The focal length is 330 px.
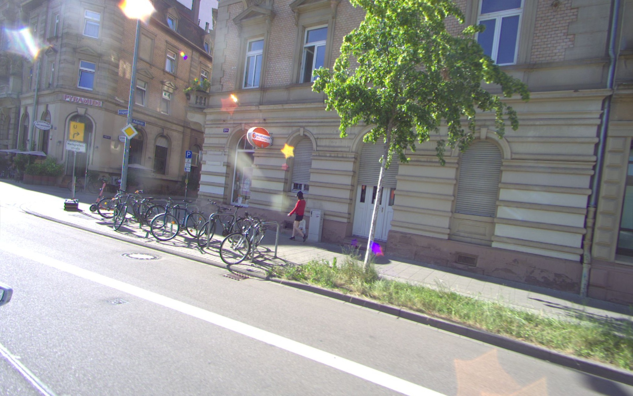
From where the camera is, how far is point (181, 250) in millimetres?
7764

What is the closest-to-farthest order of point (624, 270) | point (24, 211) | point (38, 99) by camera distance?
1. point (624, 270)
2. point (24, 211)
3. point (38, 99)

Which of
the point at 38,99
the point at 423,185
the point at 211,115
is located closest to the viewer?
the point at 423,185

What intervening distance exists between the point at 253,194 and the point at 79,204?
7742 mm

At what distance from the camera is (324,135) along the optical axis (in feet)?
36.8

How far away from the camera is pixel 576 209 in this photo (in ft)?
24.9

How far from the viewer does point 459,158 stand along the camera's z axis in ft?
29.4

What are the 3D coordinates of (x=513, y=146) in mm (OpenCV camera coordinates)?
(4995, -1490, 8329)

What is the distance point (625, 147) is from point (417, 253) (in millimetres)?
5123

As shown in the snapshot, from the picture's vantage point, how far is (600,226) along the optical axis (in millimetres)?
7296

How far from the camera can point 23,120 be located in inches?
1029

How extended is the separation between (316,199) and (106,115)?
20.1 m

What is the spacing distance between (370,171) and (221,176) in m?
6.61

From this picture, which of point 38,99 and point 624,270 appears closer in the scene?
point 624,270

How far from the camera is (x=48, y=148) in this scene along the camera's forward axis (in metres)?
23.8

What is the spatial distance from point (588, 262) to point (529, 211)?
159 cm

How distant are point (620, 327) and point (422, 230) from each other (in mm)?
4631

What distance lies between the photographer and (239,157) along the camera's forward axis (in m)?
14.3

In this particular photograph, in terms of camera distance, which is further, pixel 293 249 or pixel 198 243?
pixel 293 249

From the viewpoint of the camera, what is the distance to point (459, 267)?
873cm

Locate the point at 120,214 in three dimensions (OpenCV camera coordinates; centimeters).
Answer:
(-555, 19, 917)

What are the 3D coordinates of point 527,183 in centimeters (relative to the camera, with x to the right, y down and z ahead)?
(524, -56, 813)

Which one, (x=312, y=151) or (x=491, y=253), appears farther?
(x=312, y=151)
